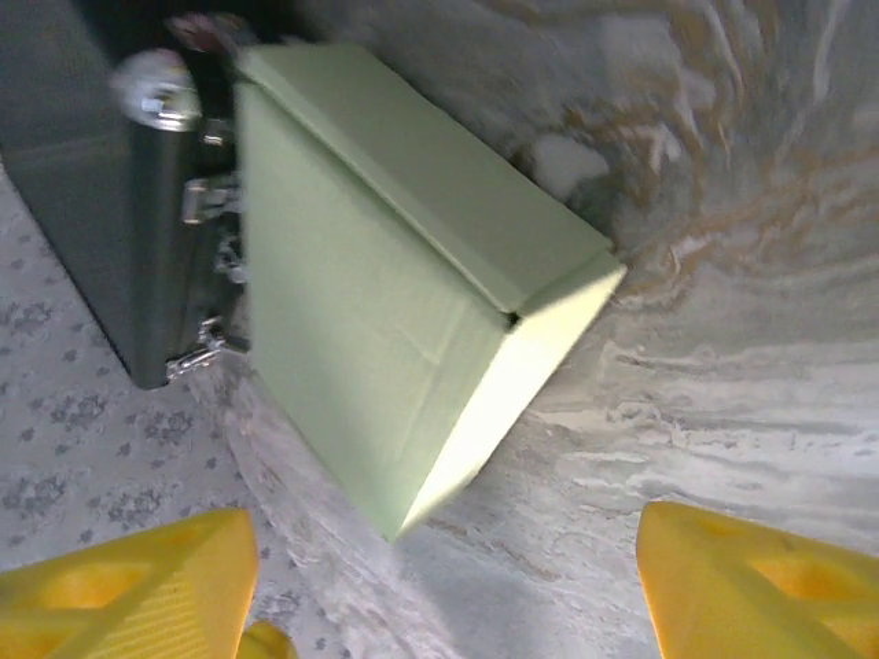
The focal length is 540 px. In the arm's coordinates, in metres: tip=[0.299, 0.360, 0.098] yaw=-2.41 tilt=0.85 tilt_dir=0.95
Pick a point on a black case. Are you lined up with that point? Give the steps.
Black case: at (99, 177)
Going straight down, the gripper lands at: (672, 348)
Offset right in the picture: about -0.206 m
Offset up in the picture: about 0.014 m
Picture right, in the arm's axes = (cos(yaw), sin(yaw)) = (cos(-2.41), sin(-2.41)) = (-0.744, -0.668)
Picture up, in the arm's axes = (-sin(yaw), cos(yaw)) = (0.668, -0.744)
Move = offset right * picture right + offset up * picture up = -0.206 * (-0.744, -0.668) + 0.014 * (0.668, -0.744) = (0.163, 0.127) m
New position = tip + move = (0.299, 0.360) + (0.163, 0.127) = (0.462, 0.487) m
Length of the move = sqrt(0.163^2 + 0.127^2) = 0.207 m
Lined up (within 0.02 m)? 0.207 >= 0.02, so no
